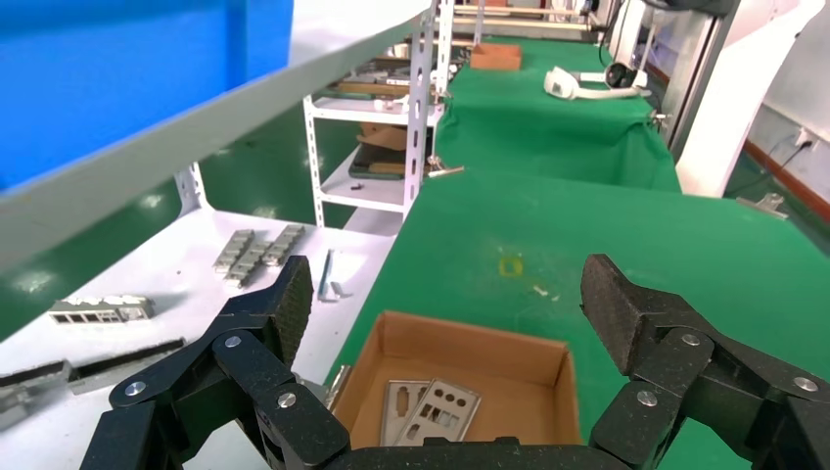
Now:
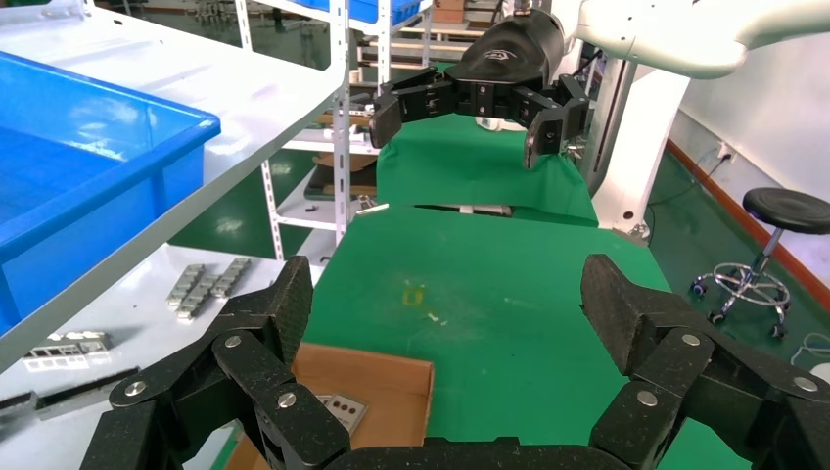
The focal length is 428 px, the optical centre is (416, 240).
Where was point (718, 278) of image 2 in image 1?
hidden
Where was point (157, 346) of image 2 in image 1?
[202, 316]
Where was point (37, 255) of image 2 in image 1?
[35, 67]
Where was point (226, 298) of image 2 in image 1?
[280, 266]
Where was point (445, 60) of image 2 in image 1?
[498, 35]
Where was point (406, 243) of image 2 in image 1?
[492, 207]
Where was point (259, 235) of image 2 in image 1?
[300, 216]
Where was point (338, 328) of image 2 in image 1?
[425, 299]
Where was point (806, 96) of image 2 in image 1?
out of view
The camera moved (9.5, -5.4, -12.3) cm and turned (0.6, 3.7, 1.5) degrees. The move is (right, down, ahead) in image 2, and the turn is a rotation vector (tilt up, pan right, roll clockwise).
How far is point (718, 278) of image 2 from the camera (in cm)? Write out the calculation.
Same point in image 1: hidden, so can't triangulate
Depth by eye ≈ 215.1 cm
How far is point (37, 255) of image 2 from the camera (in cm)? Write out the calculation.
Same point in image 1: (35, 67)
Lens distortion: small
Corrected for the turn = (35, 67) rotated by (-0.6, -3.7, -1.5) degrees = (-21, 72)
Shift in y = 72 - 255 = -183 px
Pixels from centre = 72 - 240 = -168 px
Depth = (focal length · move down - pixels from centre · move ahead) / shift = (428 · (-5.4) - (-168) · (-12.3)) / (-183) = (-2311.2 - 2066.4) / (-183) = -4377.6 / (-183) = 23.9 cm
